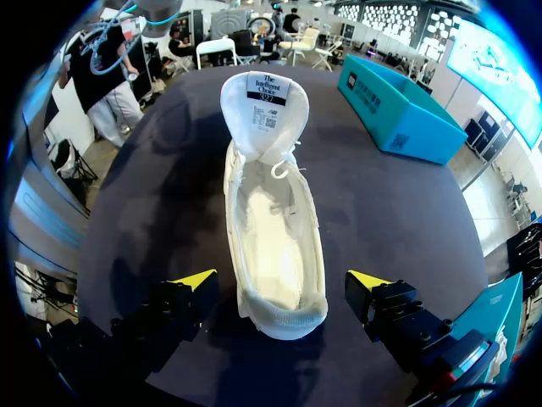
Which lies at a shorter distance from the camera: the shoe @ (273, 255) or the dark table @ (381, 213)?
The shoe.

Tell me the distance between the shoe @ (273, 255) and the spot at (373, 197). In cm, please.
Approx. 19.9 centimetres.

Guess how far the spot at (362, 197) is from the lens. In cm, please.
Approx. 28.0 centimetres.

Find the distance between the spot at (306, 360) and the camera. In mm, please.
Approx. 157 millimetres.

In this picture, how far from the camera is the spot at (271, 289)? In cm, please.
Approx. 18.9 centimetres.

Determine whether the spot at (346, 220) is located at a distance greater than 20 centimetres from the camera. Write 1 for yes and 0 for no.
1

